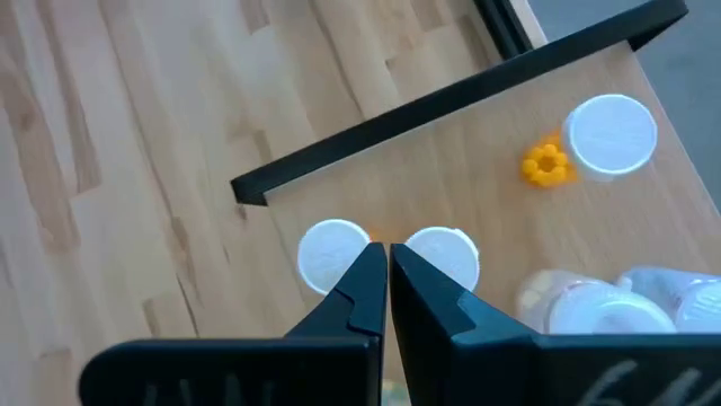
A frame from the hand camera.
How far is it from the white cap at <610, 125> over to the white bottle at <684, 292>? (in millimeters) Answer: 70
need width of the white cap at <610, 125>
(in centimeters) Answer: 3
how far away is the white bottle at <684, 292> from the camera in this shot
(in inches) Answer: 5
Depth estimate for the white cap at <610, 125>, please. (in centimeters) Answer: 12
